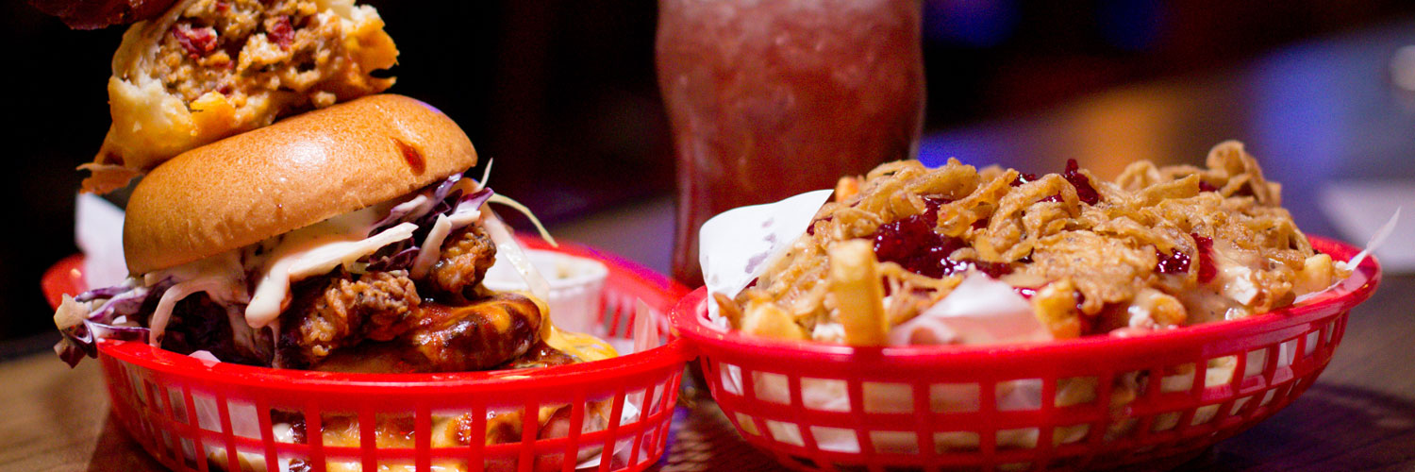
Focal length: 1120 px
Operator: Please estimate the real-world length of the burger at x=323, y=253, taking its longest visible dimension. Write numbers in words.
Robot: Fourteen centimetres.
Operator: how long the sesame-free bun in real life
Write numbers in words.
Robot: Ten centimetres.
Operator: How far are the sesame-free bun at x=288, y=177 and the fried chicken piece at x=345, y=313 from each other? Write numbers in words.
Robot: Four centimetres.
